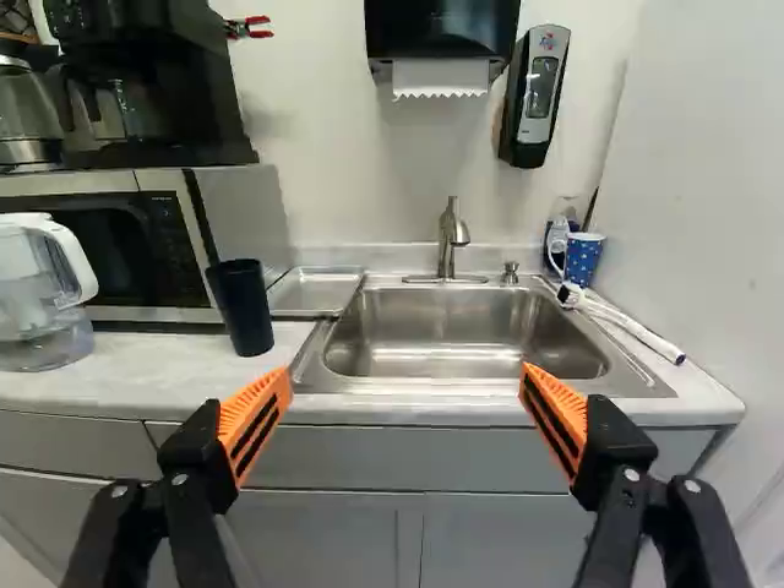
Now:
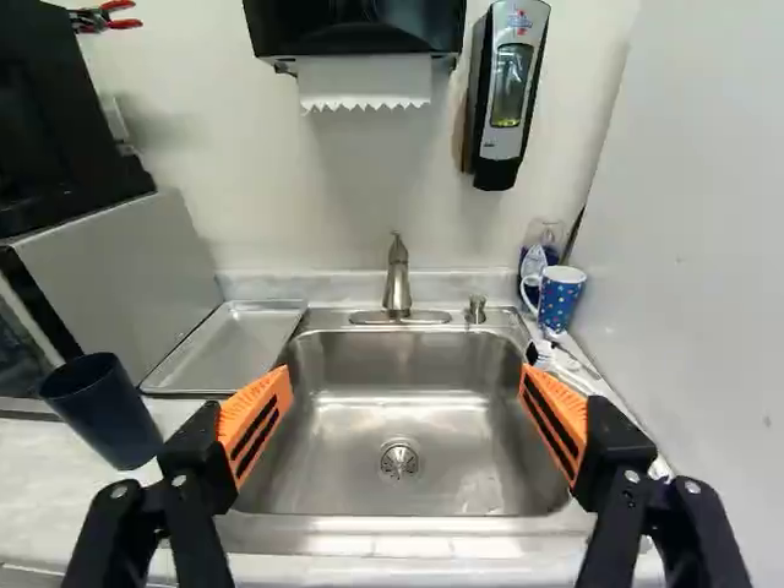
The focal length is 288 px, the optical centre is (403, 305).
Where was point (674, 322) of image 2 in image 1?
[679, 246]
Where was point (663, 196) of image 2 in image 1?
[662, 159]
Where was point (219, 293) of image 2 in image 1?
[290, 260]
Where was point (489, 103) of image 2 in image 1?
[525, 100]
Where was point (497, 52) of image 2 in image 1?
[533, 62]
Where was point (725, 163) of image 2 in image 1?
[703, 124]
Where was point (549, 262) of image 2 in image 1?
[572, 229]
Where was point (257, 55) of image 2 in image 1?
[369, 57]
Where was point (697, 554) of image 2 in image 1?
on the gripper
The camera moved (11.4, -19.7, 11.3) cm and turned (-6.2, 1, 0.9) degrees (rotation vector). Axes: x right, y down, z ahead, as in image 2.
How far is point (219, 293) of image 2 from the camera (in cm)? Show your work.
Match in image 1: (290, 260)
Lens distortion: small
Without the rotation = (290, 260) rotated by (6.2, -1, -0.9) degrees = (281, 229)
Shift in y = 229 - 293 = -64 px
Pixels from centre = 229 - 305 = -76 px
Depth = (focal length · move down - pixels from centre · move ahead) / shift = (288 · (-19.7) - (-76) · 11.3) / (-64) = (-5673.6 - (-858.8)) / (-64) = -4814.8 / (-64) = 75.2 cm
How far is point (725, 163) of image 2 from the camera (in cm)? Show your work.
Match in image 1: (703, 124)
Lens distortion: too large to triangulate
Depth by eye ≈ 32.7 cm
